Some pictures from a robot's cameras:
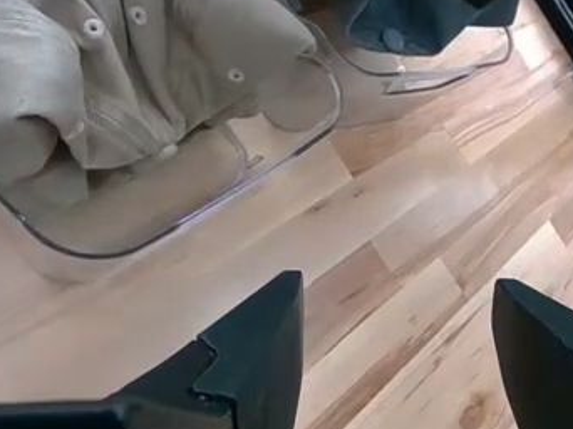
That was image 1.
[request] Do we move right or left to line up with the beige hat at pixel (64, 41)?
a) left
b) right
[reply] a
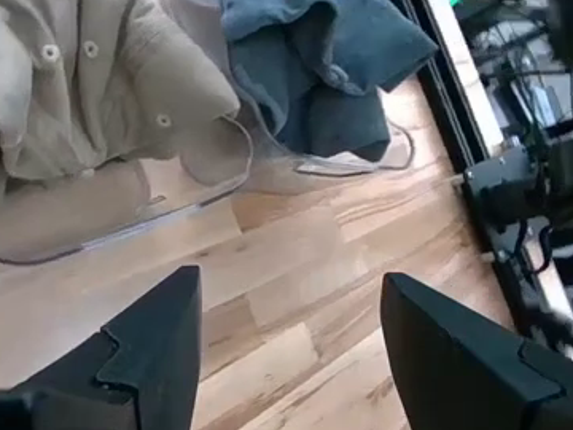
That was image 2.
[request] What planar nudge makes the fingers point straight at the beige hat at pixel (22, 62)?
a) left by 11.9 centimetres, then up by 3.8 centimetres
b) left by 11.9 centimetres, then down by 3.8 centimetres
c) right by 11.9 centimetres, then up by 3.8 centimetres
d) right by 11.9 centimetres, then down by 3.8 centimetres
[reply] a
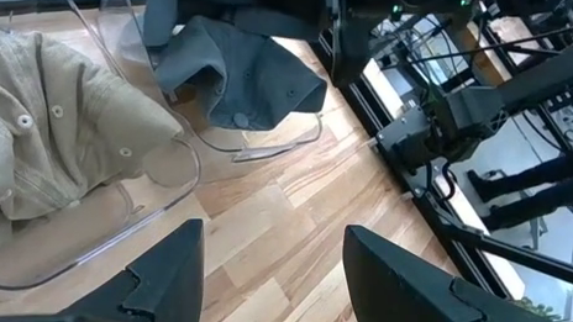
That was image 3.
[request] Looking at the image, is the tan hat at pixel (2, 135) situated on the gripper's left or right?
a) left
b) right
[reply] a
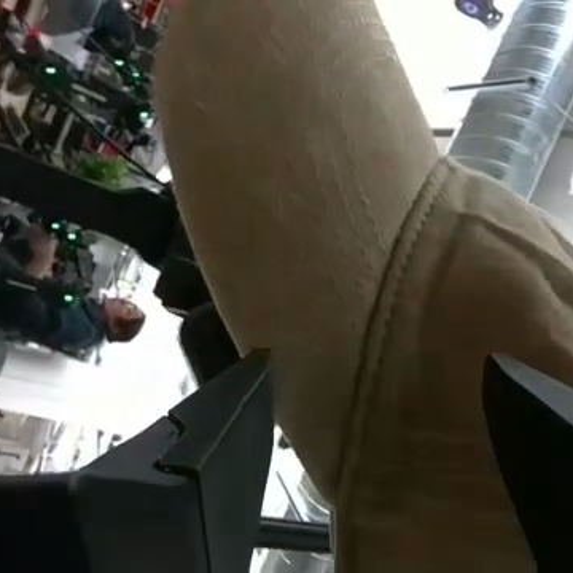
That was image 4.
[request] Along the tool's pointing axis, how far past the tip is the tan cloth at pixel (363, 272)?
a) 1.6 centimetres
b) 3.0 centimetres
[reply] a
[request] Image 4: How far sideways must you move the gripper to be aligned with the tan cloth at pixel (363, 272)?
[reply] left by 0.7 centimetres
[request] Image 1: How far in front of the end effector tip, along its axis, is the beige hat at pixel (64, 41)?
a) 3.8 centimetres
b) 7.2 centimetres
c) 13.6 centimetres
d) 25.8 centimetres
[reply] c
